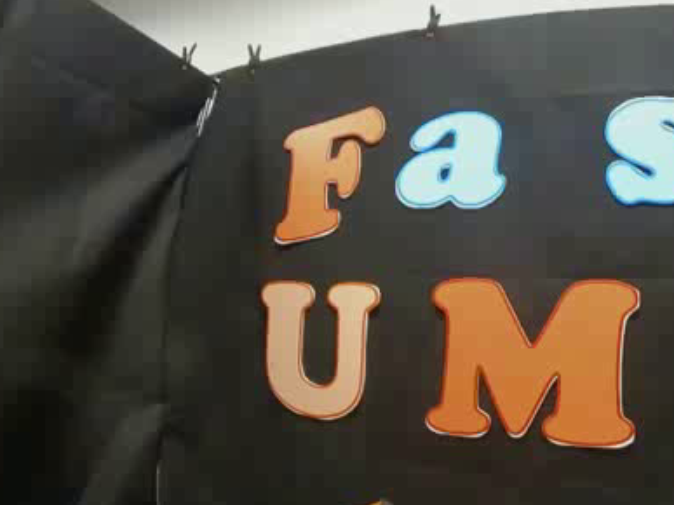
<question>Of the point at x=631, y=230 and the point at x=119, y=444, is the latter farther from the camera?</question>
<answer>Yes.</answer>
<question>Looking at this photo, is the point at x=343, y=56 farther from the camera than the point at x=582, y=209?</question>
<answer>Yes.</answer>
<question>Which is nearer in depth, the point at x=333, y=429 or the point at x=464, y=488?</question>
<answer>The point at x=464, y=488 is nearer.</answer>
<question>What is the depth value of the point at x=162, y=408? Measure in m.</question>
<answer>Maybe 1.312 m.</answer>
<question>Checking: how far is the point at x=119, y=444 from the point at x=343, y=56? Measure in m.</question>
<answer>About 1.227 m apart.</answer>
